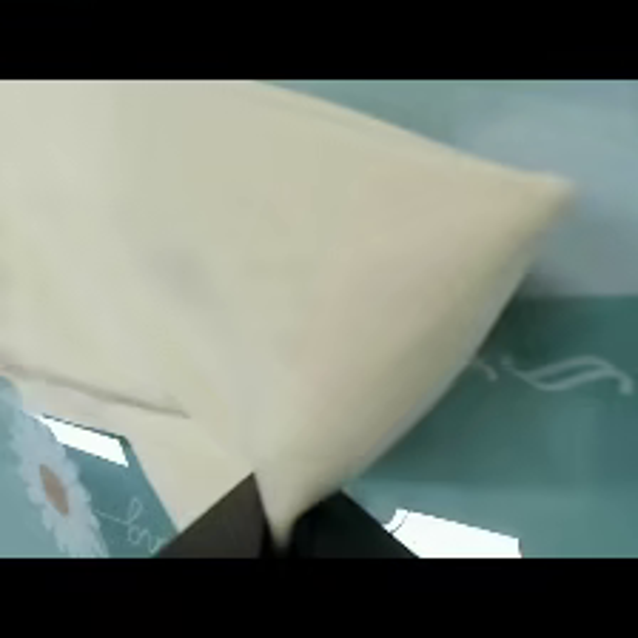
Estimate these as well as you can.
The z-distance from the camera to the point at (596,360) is 159 millimetres.
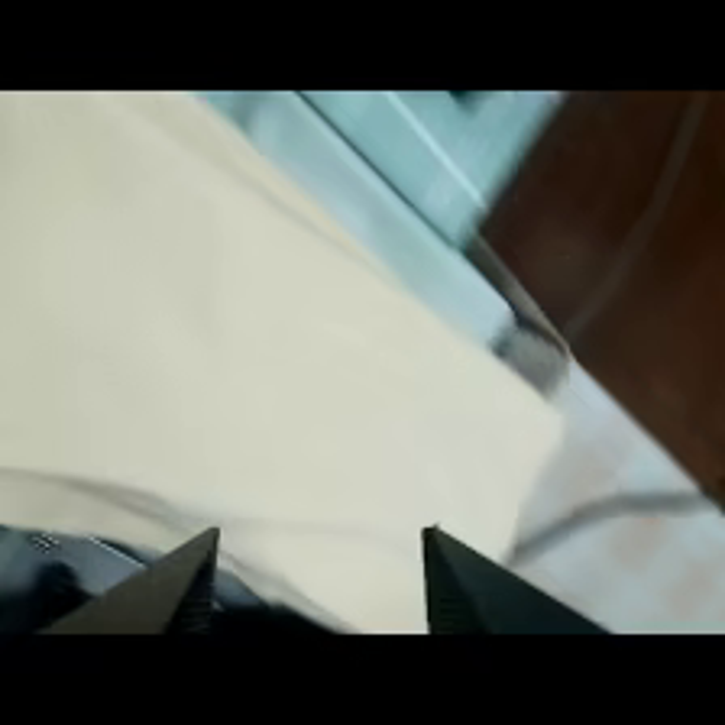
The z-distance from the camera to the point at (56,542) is 372 millimetres.
